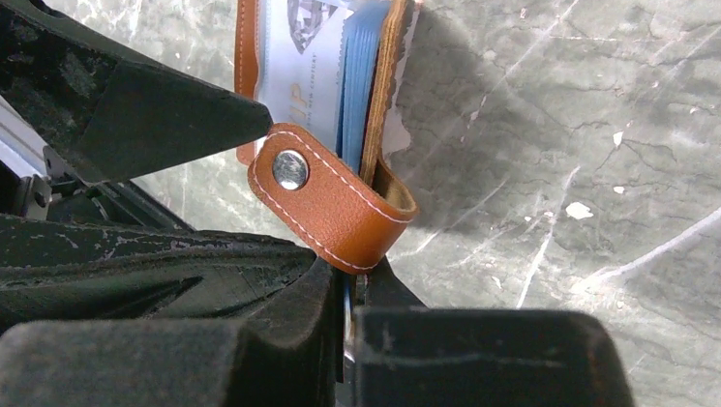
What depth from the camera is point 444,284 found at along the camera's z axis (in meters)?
0.194

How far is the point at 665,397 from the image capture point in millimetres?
152

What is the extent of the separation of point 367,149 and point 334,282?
0.038m

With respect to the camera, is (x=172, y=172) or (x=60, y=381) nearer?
(x=60, y=381)

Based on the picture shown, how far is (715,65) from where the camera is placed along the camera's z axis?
11.4 centimetres

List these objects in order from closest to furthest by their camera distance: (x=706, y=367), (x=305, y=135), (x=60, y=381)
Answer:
(x=60, y=381), (x=305, y=135), (x=706, y=367)

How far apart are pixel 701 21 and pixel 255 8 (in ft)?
0.519

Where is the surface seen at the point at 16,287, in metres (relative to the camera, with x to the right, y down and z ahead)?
(-0.069, 0.017, 0.086)

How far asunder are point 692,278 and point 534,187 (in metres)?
0.058

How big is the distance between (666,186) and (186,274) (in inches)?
5.72

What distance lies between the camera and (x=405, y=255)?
20.1 cm

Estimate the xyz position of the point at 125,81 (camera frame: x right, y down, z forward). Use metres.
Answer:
(-0.079, -0.041, 0.142)

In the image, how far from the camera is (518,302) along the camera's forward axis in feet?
0.573

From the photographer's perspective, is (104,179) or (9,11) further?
(104,179)

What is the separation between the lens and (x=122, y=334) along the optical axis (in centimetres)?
3.5

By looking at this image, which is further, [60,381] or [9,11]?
[9,11]

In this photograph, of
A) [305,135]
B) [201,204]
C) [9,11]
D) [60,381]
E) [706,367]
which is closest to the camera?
[60,381]

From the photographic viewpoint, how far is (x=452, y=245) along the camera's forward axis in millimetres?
184

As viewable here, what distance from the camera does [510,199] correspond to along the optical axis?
0.532 feet

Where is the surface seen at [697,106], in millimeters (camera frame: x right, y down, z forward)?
(100, -29, 120)

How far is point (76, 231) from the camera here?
0.296 feet

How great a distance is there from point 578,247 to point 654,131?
48 millimetres

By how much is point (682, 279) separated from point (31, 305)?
0.184 metres
